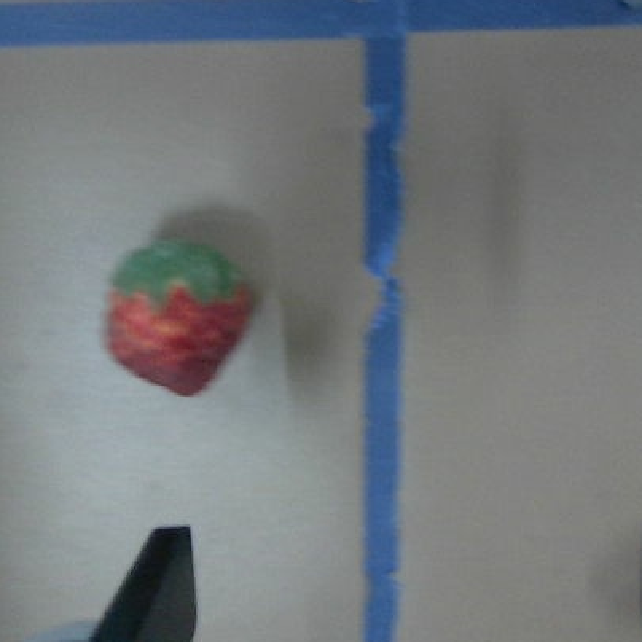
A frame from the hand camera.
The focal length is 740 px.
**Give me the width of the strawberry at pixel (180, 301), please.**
~3.1 cm.

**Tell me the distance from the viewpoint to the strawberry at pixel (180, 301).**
~15.6 cm.

